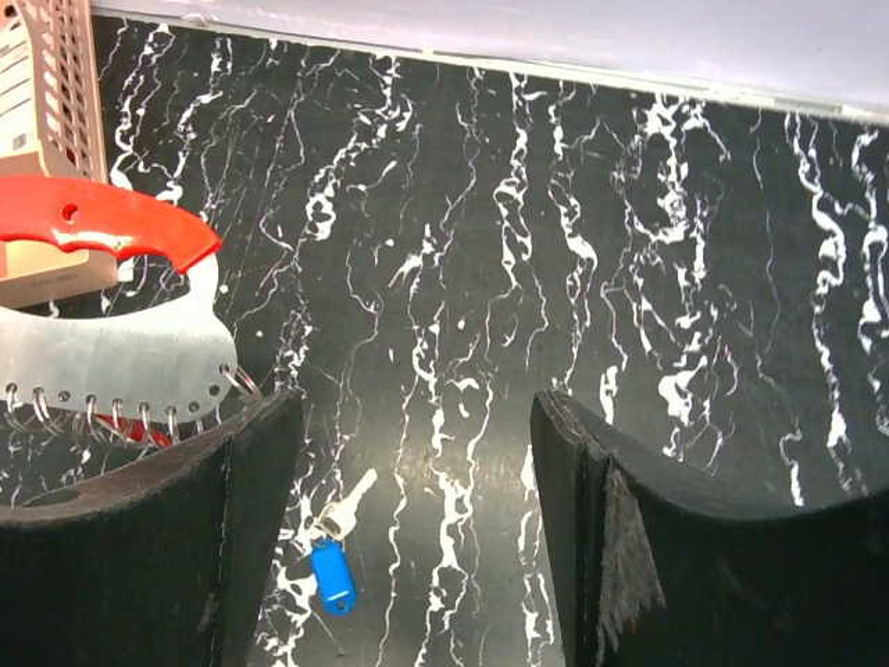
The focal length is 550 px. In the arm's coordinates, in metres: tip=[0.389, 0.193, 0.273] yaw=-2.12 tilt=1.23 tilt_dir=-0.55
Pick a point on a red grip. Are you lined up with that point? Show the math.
Red grip: at (72, 214)
Going straight down, the gripper lands at: (427, 486)
Offset right in the picture ≈ -0.137 m
Offset up in the picture ≈ 0.085 m
Picture right, in the arm's axes = (cos(yaw), sin(yaw)) = (cos(-2.12), sin(-2.12)) = (-0.522, -0.853)
Picture up, in the arm's axes = (-sin(yaw), cos(yaw)) = (0.853, -0.522)
Move = offset right × picture right + offset up × picture up = -0.137 × (-0.522, -0.853) + 0.085 × (0.853, -0.522) = (0.144, 0.072) m
Target = tip + move = (0.389, 0.193) + (0.144, 0.072) = (0.533, 0.265) m
Distance to move = √(0.144² + 0.072²) = 0.161 m
Lined up (within 0.02 m)? 0.161 ≥ 0.02, so no
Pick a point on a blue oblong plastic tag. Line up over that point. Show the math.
Blue oblong plastic tag: at (338, 591)
Going straight down, the gripper lands at: (427, 486)
Offset right in the picture ≈ -0.059 m
Offset up in the picture ≈ -0.067 m
Picture right, in the arm's axes = (cos(yaw), sin(yaw)) = (cos(-2.12), sin(-2.12)) = (-0.522, -0.853)
Picture up, in the arm's axes = (-sin(yaw), cos(yaw)) = (0.853, -0.522)
Move = offset right × picture right + offset up × picture up = -0.059 × (-0.522, -0.853) + (-0.067) × (0.853, -0.522) = (-0.026, 0.085) m
Target = tip + move = (0.389, 0.193) + (-0.026, 0.085) = (0.363, 0.278) m
Distance to move = √((-0.026)² + 0.085²) = 0.089 m
Lined up already (within 0.02 m)? 0.089 ≥ 0.02, so no
